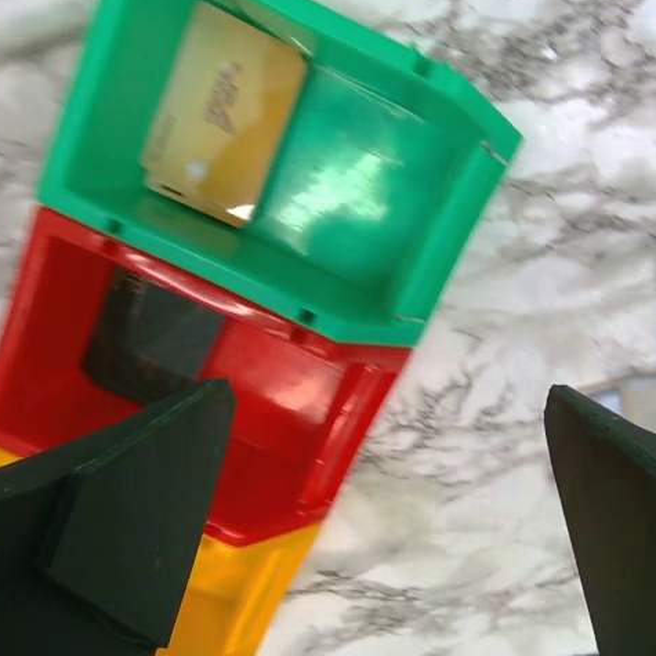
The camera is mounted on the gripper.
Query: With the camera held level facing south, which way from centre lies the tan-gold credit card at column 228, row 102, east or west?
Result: east
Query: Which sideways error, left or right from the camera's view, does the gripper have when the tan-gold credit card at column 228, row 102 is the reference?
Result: right
